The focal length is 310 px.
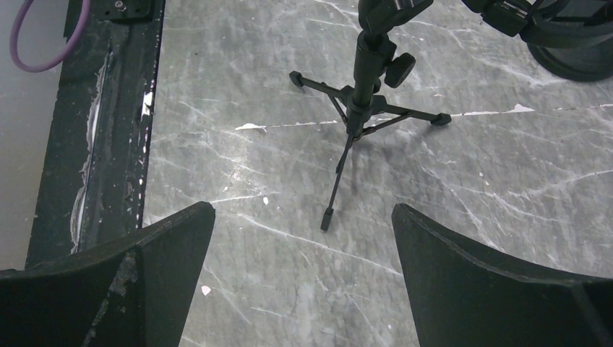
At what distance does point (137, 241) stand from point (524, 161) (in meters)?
0.36

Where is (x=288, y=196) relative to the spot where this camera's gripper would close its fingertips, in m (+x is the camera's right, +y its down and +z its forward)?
(-0.020, 0.008, 0.183)

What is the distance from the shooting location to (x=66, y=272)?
0.221 feet

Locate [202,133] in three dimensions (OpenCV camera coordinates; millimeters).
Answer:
(-126, -44, 357)

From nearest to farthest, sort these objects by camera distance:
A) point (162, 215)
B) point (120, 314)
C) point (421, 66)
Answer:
point (120, 314), point (162, 215), point (421, 66)

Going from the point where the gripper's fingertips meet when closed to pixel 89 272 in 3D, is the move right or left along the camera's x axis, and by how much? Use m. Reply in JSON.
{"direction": "left", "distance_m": 0.044}

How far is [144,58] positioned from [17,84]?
0.16 meters

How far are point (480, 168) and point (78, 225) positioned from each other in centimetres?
43.2

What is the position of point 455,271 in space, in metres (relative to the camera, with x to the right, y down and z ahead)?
(0.039, 0.027, 0.085)

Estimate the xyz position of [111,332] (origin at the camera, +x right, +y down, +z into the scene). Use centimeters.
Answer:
(-5.0, 4.0, 7.7)

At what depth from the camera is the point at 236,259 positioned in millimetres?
318

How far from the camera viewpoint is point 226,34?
1.284 ft

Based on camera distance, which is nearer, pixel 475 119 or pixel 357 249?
pixel 357 249

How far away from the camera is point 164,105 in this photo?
369 mm

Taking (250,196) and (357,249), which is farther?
(250,196)

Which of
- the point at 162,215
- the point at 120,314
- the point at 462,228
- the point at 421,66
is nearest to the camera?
the point at 120,314

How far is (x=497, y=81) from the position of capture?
13.92 inches

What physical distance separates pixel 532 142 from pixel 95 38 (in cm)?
53.3

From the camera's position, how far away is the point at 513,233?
0.31 metres

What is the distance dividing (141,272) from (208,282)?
0.803 feet

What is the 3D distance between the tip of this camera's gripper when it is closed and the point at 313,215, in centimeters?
17.8

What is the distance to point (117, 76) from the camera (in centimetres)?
38.2

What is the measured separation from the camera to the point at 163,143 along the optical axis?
35.7 cm

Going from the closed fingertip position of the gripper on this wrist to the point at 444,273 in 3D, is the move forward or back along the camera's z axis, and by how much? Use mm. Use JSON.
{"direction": "back", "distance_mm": 58}

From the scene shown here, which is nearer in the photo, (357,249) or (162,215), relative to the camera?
(357,249)

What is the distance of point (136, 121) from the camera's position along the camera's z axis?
0.36 m

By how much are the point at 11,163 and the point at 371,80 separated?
413mm
